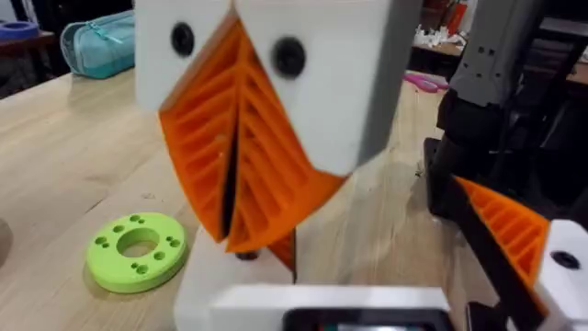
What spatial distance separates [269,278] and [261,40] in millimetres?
82

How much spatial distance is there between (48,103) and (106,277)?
427 millimetres

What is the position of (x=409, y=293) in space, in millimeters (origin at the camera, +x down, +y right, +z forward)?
(38, 36, 102)

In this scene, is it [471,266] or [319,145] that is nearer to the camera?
[319,145]

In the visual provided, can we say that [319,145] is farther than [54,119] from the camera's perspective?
No

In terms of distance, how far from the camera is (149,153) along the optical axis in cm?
47.8

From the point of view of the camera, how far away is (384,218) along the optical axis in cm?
41.2

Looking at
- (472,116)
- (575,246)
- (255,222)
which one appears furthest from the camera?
(472,116)

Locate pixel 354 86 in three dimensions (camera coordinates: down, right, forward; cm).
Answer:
(-2.2, 1.7, 9.0)

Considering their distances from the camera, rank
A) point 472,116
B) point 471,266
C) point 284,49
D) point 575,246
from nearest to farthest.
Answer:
point 284,49
point 575,246
point 471,266
point 472,116

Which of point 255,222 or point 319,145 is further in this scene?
point 255,222

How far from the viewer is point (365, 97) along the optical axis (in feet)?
0.295

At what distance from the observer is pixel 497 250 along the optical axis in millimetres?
182

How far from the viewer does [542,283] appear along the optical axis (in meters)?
0.159

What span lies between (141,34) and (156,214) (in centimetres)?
26.1

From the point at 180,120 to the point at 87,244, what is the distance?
0.912 feet

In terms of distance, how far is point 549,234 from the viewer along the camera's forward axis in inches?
7.05

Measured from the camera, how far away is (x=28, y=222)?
1.165ft

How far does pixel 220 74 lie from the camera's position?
124 millimetres

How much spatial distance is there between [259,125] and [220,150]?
2.3 centimetres

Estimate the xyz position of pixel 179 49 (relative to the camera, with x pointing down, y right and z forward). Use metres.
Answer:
(-0.044, -0.041, 0.124)

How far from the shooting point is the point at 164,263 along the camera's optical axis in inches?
12.06

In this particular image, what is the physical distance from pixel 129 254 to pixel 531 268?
0.327m
